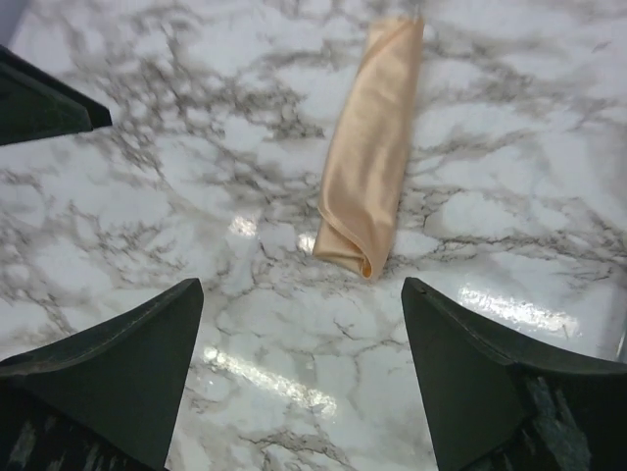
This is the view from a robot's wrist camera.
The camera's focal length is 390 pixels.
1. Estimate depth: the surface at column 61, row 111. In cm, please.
19.5 cm
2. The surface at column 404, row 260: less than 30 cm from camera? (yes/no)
no
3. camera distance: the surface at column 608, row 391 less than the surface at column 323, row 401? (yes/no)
yes
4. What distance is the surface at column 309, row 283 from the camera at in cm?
38.6 cm
